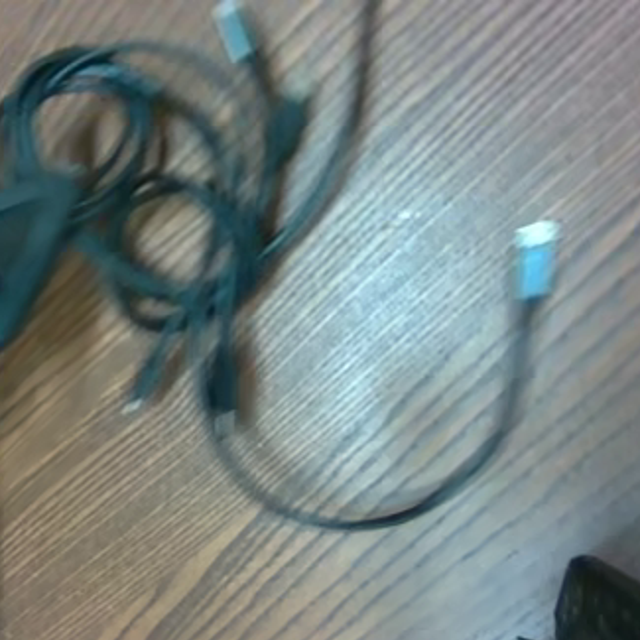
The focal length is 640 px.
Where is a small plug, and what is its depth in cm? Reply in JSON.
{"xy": [538, 235], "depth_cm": 26.6}
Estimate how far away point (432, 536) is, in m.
0.284
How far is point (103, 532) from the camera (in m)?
0.344
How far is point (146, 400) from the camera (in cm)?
33.2
